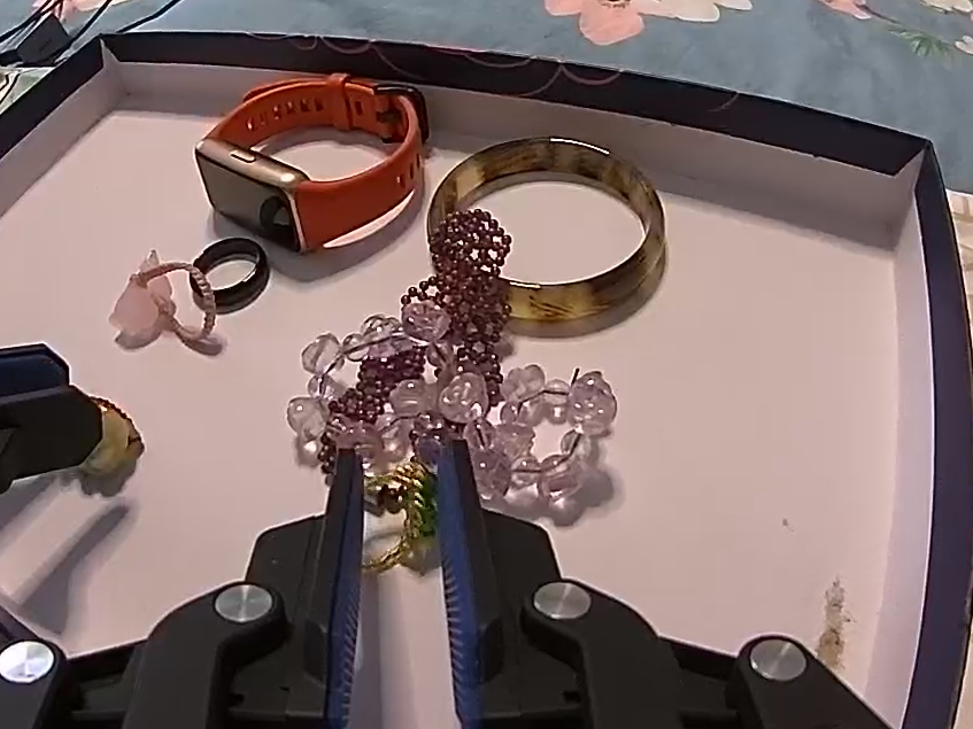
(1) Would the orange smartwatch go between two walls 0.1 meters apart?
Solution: Yes.
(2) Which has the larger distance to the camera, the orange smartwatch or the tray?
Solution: The orange smartwatch.
